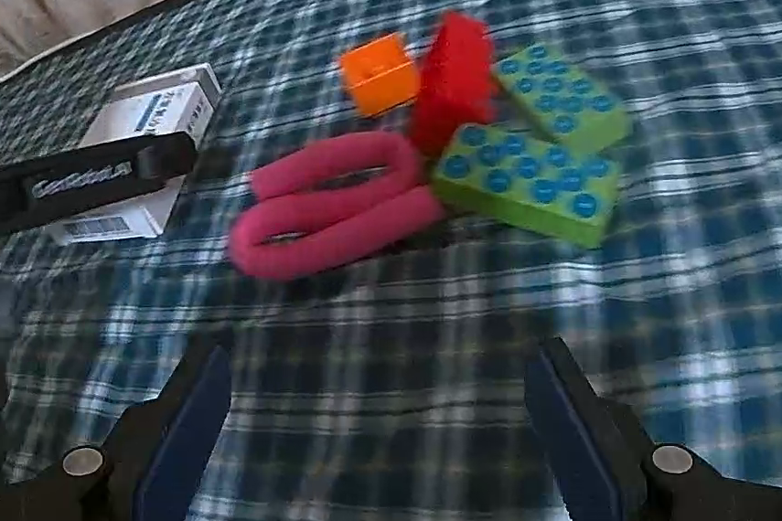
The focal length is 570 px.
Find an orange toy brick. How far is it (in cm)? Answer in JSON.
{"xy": [380, 75], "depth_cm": 24.8}
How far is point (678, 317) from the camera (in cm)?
15.0
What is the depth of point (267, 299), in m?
0.212
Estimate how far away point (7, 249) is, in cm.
31.8
